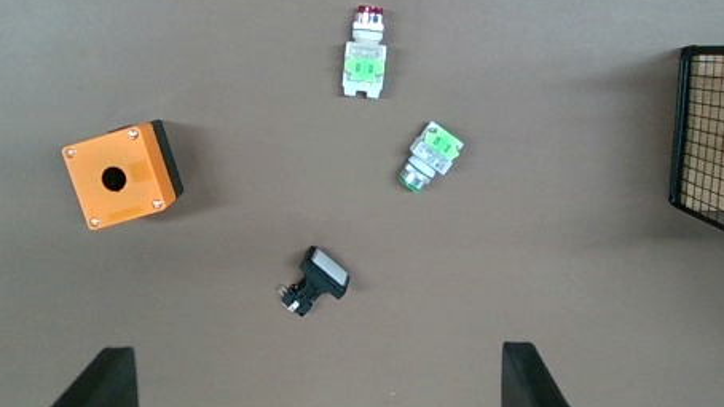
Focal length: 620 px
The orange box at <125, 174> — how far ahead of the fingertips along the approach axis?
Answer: It's 378 millimetres.
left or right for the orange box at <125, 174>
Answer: Left, that's it.
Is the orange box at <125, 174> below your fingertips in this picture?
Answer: No.
